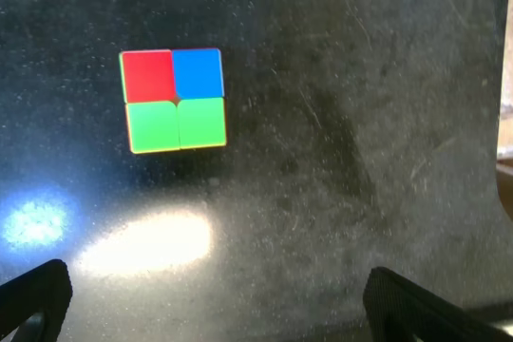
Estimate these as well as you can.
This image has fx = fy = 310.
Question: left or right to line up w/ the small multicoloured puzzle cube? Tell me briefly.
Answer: Left, I think.

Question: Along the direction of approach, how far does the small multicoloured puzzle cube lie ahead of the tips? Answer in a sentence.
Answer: That'd be 8.6 cm.

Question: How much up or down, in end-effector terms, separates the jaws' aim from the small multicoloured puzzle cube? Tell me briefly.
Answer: 4.2 cm up relative to the gripper axis.

